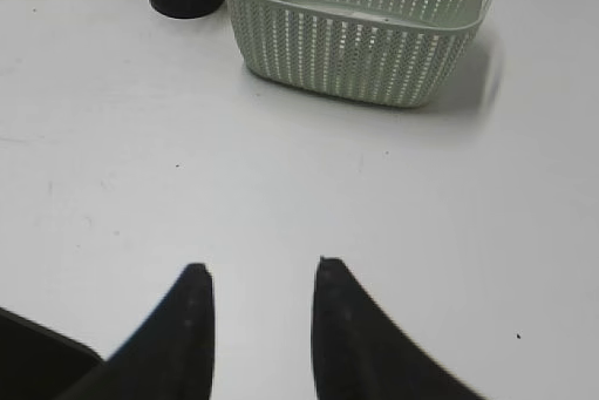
Query: Sideways distance, fingertips to the basket located at (x=358, y=43)? (Unit: centimetres) Tell me briefly.
Result: From here, 7.4 cm right.
Query: gripper pushed 10 cm where it points... still short of the basket located at (x=358, y=43)?
Result: yes
